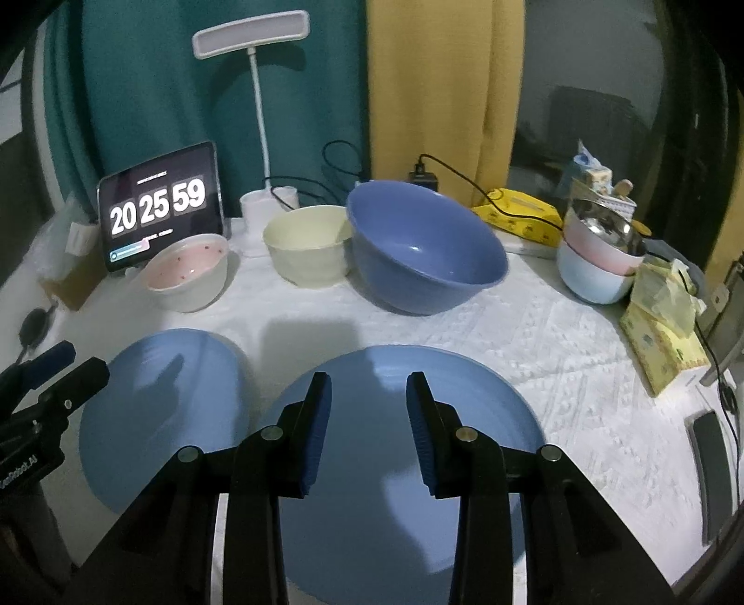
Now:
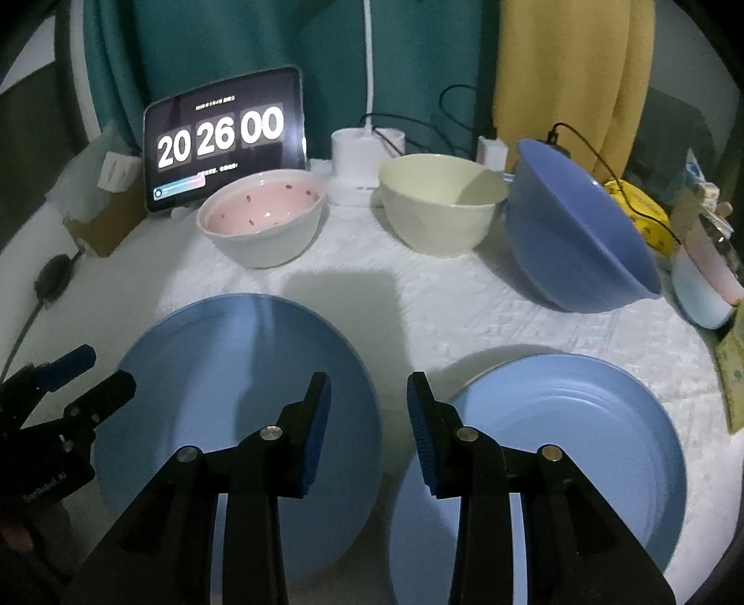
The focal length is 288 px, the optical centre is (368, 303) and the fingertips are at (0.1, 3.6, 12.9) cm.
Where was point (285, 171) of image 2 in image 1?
[203, 235]
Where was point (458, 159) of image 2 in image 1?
[330, 207]
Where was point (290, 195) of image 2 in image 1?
[208, 254]
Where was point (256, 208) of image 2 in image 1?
[184, 266]
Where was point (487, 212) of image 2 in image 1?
[337, 250]
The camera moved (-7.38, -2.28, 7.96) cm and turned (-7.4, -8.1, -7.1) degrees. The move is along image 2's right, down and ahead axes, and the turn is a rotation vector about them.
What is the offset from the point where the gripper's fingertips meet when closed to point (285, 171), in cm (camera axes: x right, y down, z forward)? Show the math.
Same point in image 1: (203, 235)
Lens distortion: too large to triangulate
Estimated depth ≈ 27.0 cm
Right of the camera ≈ -8.6 cm
Down from the camera ≈ -13.9 cm
Offset = (right, down, depth) − fingertips = (-8.6, -13.9, 27.0) − (0.1, 3.6, 12.9) = (-8.7, -17.5, 14.1) cm
If I closed now, would that point be between the fingertips? no
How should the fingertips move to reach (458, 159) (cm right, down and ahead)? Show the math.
Same point in image 1: (330, 207)
Lens distortion: too large to triangulate
Estimated depth ≈ 26.5 cm
Right of the camera ≈ 9.5 cm
Down from the camera ≈ -15.1 cm
Offset = (right, down, depth) − fingertips = (9.5, -15.1, 26.5) − (0.1, 3.6, 12.9) = (9.4, -18.7, 13.6) cm
If I closed now, would that point be between the fingertips? no
